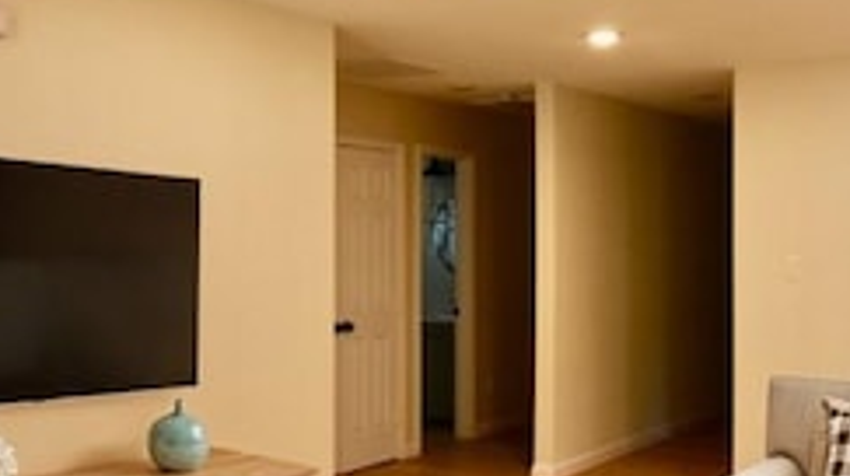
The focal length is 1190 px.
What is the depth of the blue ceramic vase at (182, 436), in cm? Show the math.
Edges: (179, 398), (179, 474)
Real size ≈ 24.4 cm
Size in the image = 474 - 398 = 76 px
Distance = focal length · real size / size in the image = 1190 · 24.4 / 76 = 382.1 cm
